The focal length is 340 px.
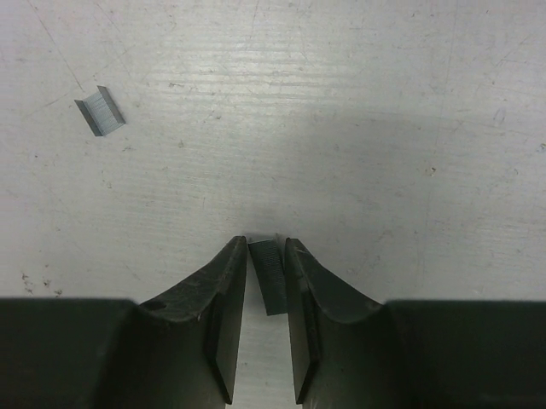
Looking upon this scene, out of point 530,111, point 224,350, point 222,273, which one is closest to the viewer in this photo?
point 224,350

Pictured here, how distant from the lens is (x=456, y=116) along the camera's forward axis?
0.13m

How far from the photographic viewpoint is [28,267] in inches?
6.56

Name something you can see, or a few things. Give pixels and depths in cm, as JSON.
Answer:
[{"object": "white table", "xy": [384, 128], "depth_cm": 13.5}]

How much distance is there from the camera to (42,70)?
14.3cm

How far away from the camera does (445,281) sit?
14.7 cm

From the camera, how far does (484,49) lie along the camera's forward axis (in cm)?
12.6

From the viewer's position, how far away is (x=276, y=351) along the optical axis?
0.536 feet

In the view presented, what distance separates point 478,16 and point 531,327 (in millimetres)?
133

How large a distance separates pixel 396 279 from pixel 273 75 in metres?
0.10

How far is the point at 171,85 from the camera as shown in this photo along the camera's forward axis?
0.458ft

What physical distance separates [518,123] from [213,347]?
14.0 cm

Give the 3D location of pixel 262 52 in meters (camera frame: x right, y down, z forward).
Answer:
(-0.004, -0.060, 0.133)

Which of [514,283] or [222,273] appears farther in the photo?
[514,283]

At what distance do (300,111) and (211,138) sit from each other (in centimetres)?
3.9

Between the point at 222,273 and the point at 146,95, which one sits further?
the point at 146,95

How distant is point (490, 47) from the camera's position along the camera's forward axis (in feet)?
0.41

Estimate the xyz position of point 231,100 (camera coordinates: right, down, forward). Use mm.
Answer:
(-16, -43, 139)
